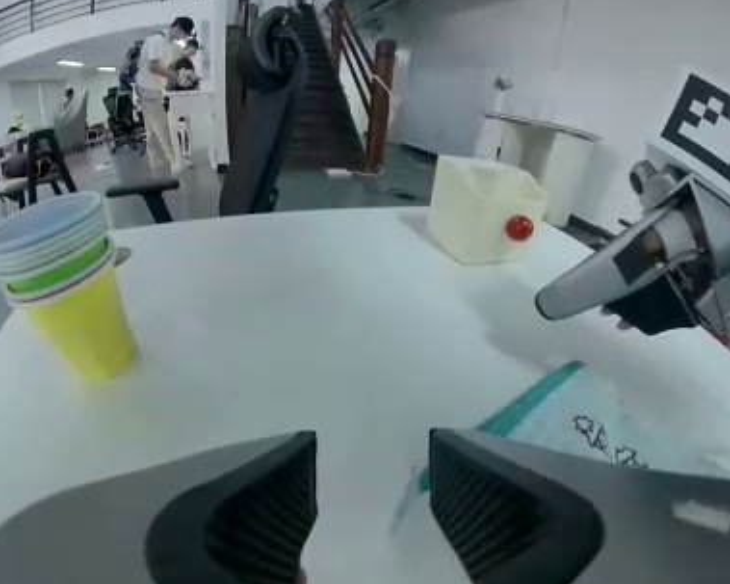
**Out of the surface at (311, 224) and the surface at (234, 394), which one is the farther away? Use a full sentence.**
As for the surface at (311, 224) and the surface at (234, 394), the farther away is the surface at (311, 224).

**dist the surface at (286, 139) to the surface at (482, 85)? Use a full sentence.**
From the surface at (286, 139) to the surface at (482, 85) it is 346.9 centimetres.

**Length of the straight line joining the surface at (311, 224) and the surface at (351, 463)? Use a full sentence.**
The segment joining the surface at (311, 224) and the surface at (351, 463) has a length of 32.0 centimetres.

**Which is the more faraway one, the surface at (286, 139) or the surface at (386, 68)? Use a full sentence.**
Of the pair the surface at (286, 139) and the surface at (386, 68), the one farther out is the surface at (386, 68).

